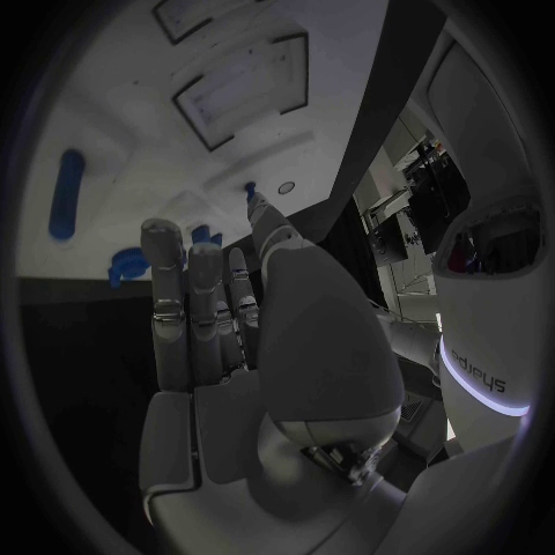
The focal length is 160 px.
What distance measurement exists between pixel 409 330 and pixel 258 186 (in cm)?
55.2

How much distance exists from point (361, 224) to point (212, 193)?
155.4 cm

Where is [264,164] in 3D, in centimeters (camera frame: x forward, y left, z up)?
(13.3, 0.9, 8.5)

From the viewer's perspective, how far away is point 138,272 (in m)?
0.17

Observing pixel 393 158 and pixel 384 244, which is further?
pixel 384 244

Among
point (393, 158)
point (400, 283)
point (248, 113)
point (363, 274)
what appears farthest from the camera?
point (400, 283)

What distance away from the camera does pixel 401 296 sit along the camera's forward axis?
9.866 ft

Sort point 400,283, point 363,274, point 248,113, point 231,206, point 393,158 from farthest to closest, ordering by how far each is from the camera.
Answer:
point 400,283 → point 363,274 → point 393,158 → point 231,206 → point 248,113

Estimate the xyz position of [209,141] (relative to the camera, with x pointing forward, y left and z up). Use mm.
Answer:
(76, 39, 66)

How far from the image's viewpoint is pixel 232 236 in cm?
25.9

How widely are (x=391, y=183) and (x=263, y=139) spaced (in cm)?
162.5

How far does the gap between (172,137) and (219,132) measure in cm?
3.5

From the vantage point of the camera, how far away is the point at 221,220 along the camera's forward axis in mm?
196

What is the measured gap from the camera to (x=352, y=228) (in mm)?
1366

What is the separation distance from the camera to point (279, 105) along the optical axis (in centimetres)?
7.1

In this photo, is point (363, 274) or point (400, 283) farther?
point (400, 283)

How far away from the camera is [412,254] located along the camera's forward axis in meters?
2.40

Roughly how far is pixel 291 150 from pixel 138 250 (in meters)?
0.21

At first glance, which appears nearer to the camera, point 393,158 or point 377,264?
point 393,158

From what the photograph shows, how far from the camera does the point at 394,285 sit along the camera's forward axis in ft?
10.22

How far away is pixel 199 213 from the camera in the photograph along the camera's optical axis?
0.16 metres

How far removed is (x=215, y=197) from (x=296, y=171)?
9.3 centimetres

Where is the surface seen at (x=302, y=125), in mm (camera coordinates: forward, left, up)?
(108, -24, 104)
